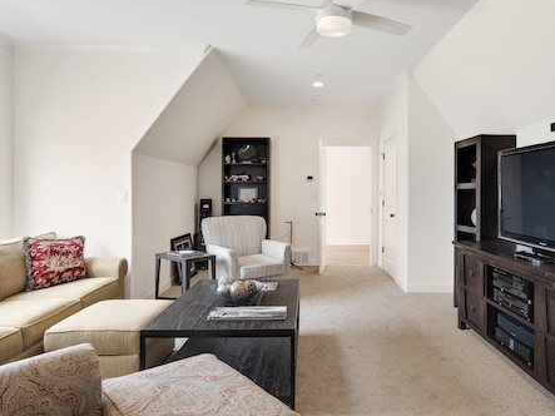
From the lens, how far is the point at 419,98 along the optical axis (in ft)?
13.1

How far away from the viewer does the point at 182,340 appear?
3.06 metres

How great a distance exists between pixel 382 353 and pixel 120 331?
1731 mm

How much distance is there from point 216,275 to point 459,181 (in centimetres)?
274

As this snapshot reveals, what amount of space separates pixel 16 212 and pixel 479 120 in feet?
15.3

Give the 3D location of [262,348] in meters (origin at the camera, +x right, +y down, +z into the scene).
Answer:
(-0.09, 0.95, 2.48)

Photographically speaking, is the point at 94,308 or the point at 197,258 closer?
the point at 94,308

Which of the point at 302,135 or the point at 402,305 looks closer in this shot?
the point at 402,305

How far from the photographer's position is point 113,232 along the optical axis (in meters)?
3.78

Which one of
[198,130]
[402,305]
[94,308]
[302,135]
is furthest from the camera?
[302,135]

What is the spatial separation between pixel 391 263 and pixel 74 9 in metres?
4.35

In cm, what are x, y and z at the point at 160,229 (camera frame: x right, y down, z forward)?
(-134, 26, 448)

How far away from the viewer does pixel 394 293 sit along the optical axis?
4.09 m

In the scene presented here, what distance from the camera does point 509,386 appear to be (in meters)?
2.06

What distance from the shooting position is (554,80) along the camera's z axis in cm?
228

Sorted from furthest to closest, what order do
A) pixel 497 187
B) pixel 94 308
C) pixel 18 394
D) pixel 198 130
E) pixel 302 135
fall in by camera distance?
pixel 302 135 → pixel 198 130 → pixel 497 187 → pixel 94 308 → pixel 18 394

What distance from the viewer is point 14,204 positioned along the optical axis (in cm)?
384

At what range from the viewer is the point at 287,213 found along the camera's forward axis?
5797 mm

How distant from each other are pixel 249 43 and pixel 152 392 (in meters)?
3.03

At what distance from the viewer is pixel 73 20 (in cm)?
318

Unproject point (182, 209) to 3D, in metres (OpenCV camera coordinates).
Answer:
(-1.28, 0.02, 5.21)

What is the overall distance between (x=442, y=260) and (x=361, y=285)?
3.47ft
